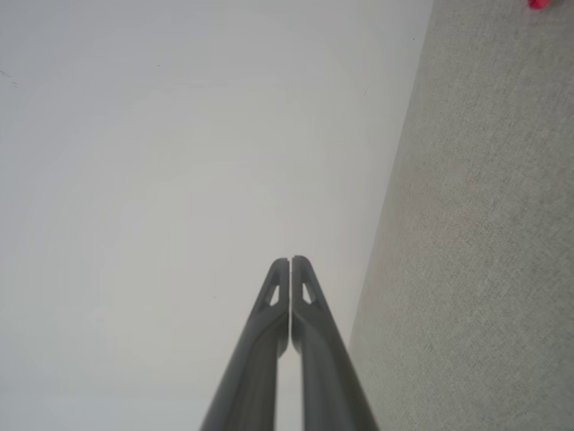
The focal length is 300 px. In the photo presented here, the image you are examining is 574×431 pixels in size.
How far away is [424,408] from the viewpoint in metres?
0.275

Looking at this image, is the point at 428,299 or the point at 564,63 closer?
the point at 564,63

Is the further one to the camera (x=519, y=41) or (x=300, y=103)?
(x=300, y=103)

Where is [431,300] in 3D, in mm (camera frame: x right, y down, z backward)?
(131, 77, -267)

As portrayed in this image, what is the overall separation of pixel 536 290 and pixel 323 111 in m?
0.378

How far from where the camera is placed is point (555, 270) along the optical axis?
0.480ft

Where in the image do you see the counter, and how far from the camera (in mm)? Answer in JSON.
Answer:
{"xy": [531, 239], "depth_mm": 161}

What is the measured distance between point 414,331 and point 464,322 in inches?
3.45

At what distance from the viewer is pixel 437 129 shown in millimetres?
273

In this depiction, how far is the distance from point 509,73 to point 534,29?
1.02 inches

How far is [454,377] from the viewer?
0.228 metres

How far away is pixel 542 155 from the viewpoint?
0.155 meters

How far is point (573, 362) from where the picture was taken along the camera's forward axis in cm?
13.6

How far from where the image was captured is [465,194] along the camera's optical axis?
8.77 inches

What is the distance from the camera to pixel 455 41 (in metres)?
0.249

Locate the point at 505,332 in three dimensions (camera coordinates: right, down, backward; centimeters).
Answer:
(13.3, 7.1, -17.8)

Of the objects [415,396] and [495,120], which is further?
[415,396]

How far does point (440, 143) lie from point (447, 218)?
2.79 inches
